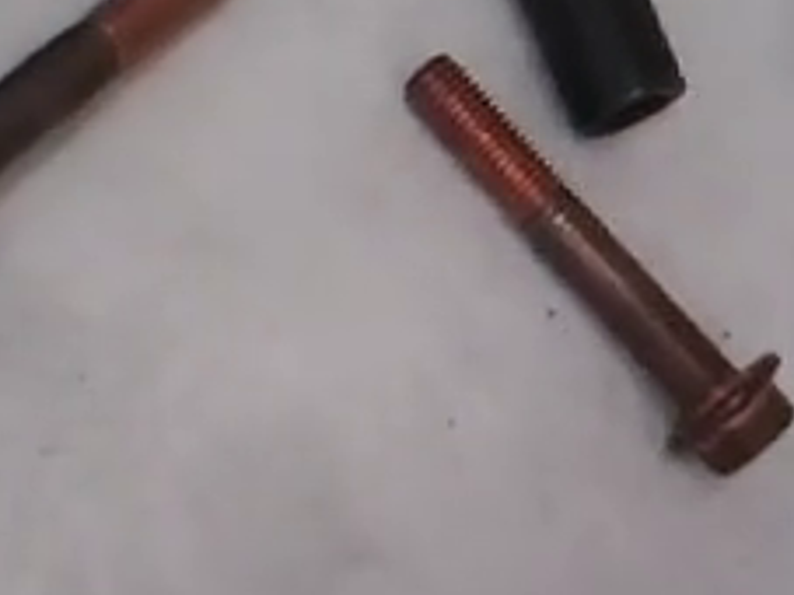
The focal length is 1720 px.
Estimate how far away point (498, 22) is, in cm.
26.1
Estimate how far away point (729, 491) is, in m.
0.252
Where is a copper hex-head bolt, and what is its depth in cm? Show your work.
Position in the image: (729, 407)
Endpoints: (419, 120), (769, 443)
Apparent size = sqrt((769 - 419)**2 + (443 - 120)**2) = 476 px
Physical size ~ 6.8 cm
Distance = focal length * physical size / apparent size = 1720 * 6.8 / 476 = 24.6 cm
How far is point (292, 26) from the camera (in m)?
0.251
